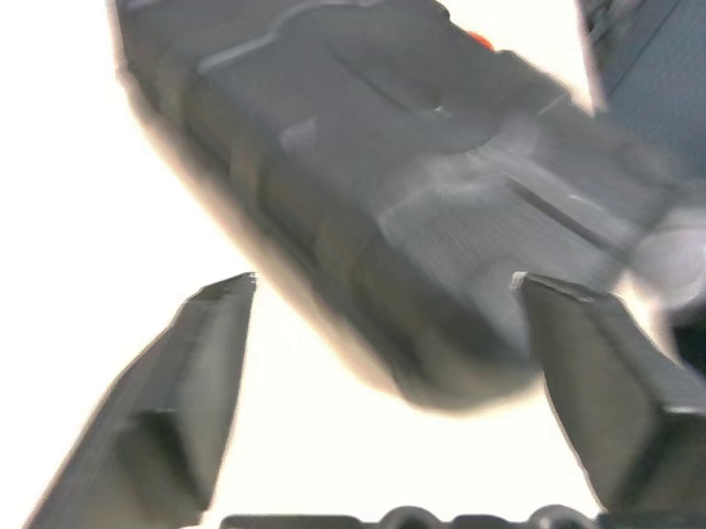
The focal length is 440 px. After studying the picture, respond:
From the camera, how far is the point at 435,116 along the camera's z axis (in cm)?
15.9

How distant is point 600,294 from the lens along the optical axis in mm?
83

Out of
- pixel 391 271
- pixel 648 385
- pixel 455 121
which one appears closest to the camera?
pixel 648 385

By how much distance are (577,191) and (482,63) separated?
0.075 m

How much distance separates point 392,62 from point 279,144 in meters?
0.066

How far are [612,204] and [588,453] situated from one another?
0.328ft

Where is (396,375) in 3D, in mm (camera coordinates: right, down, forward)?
(15, 37, 149)

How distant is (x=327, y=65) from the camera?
0.169 metres

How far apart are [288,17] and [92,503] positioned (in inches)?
7.41

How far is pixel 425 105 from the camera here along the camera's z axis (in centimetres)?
16.1

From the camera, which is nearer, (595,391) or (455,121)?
(595,391)

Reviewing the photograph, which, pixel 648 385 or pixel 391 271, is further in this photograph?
pixel 391 271

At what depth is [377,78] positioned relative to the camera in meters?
0.168

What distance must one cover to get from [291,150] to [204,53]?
0.067 m

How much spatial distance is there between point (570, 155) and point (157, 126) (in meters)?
0.175

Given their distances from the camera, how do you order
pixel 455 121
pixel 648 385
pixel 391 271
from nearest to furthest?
pixel 648 385, pixel 391 271, pixel 455 121

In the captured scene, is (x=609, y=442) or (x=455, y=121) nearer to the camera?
(x=609, y=442)

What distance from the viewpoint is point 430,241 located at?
0.416 ft

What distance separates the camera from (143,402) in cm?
6.1

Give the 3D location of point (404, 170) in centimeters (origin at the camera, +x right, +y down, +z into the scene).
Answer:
(1.7, -3.0, 14.0)

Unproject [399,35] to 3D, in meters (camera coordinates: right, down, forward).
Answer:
(0.021, -0.101, 0.190)

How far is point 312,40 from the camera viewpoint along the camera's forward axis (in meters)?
0.177

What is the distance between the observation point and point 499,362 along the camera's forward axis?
12.2 cm
